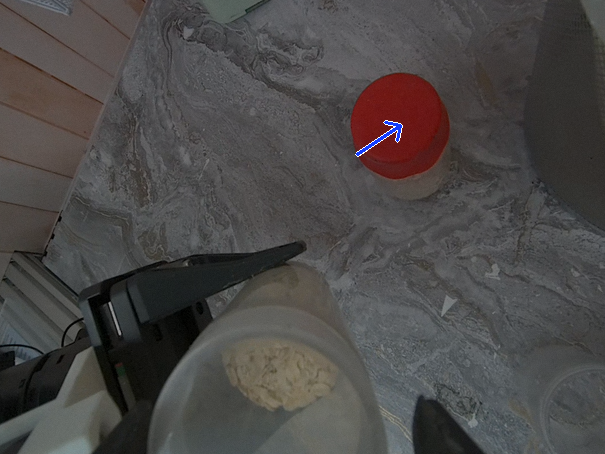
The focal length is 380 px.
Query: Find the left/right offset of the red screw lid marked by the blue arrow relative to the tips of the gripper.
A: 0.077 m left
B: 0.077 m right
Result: B
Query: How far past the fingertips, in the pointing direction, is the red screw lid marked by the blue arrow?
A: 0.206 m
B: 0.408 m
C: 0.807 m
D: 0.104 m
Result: A
